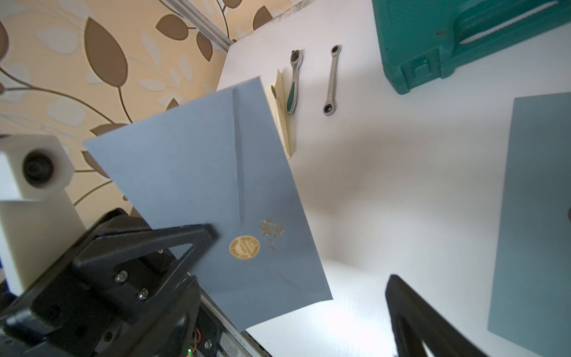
(1) How should the gripper move laterally to line up with the spanner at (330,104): to the right or to the left?
Solution: right
(2) the move from the spanner at (330,104) to the green case at (425,30) in camera left/right, up/down, forward/back?
Solution: right: 91 mm, up: 45 mm, back: 119 mm
